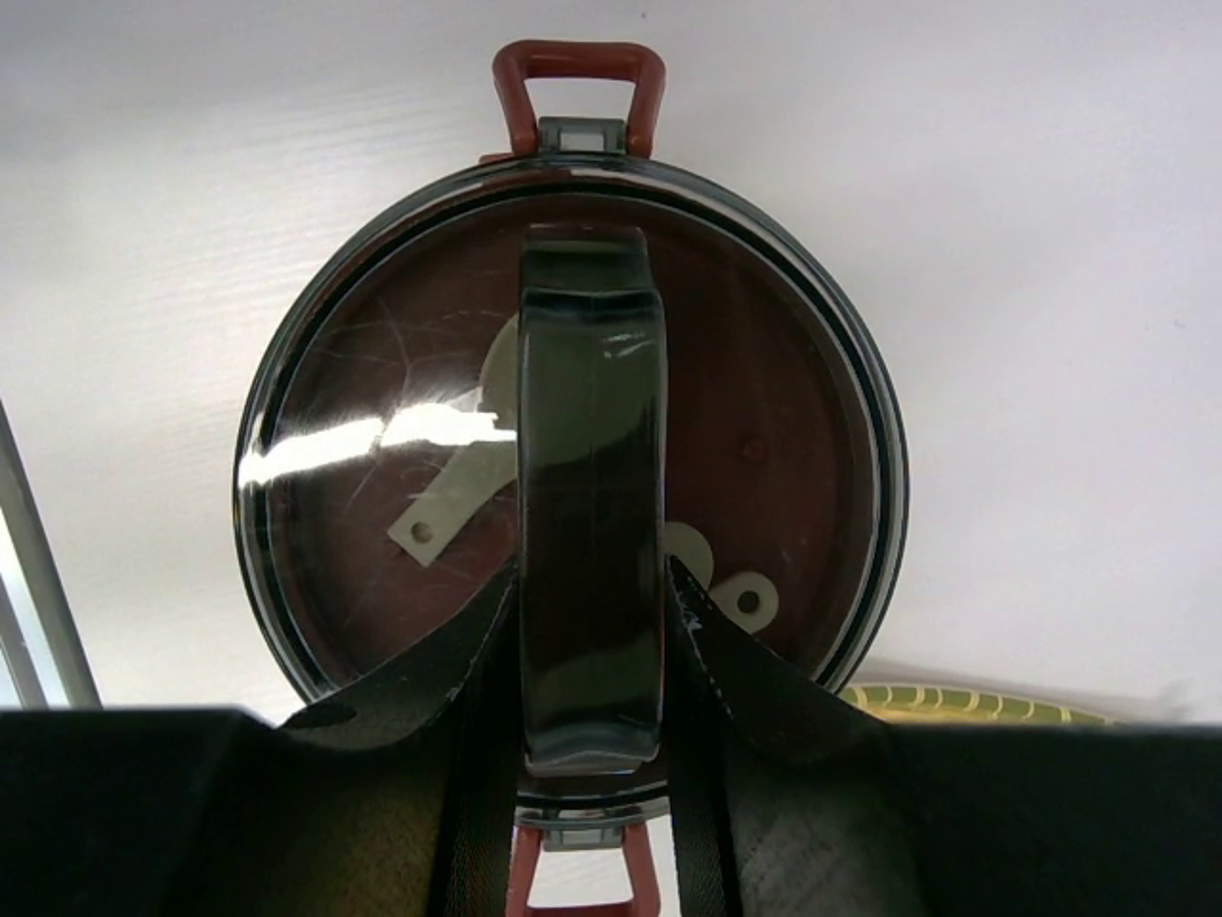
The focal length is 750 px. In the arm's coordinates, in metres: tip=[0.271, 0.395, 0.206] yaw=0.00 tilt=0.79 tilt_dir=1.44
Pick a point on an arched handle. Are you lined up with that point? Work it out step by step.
Arched handle: pixel (520, 62)
Spot straight below the gripper: (592, 566)
Gap right in the picture ≈ -0.014 m
Gap up in the picture ≈ 0.105 m
Picture right, in the arm's axes = (cos(yaw), sin(yaw)) = (cos(0.00), sin(0.00)) = (1.000, 0.000)
Picture up, in the arm's axes = (-sin(yaw), cos(yaw)) = (0.000, 1.000)
Move = gap right × picture right + gap up × picture up = -0.014 × (1.000, 0.000) + 0.105 × (0.000, 1.000) = (-0.014, 0.105) m
New position = tip + move = (0.271, 0.395) + (-0.014, 0.105) = (0.257, 0.500) m
Distance to move = √((-0.014)² + 0.105²) = 0.106 m
Lined up (within 0.02 m)? 0.106 ≥ 0.02, so no
